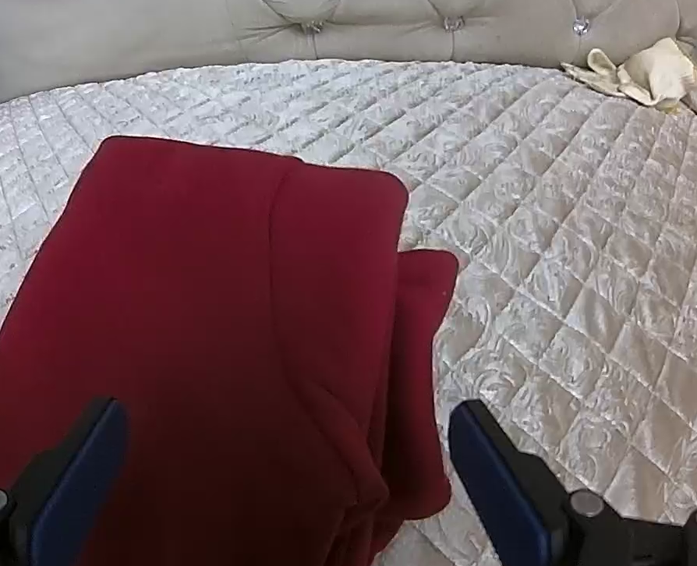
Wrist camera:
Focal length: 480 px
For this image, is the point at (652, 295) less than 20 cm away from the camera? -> No
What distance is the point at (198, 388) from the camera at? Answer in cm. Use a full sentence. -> The distance between the lens and the point at (198, 388) is 16.1 cm.
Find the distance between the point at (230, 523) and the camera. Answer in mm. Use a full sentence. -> The range from the camera to the point at (230, 523) is 132 mm.
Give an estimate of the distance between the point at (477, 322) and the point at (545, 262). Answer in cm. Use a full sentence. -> In the real scene, the point at (477, 322) and the point at (545, 262) are separated by 6.7 cm, point to point.
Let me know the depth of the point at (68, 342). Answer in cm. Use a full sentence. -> Seen from the camera, the point at (68, 342) lies at a depth of 17.3 cm.
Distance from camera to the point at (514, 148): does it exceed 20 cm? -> Yes
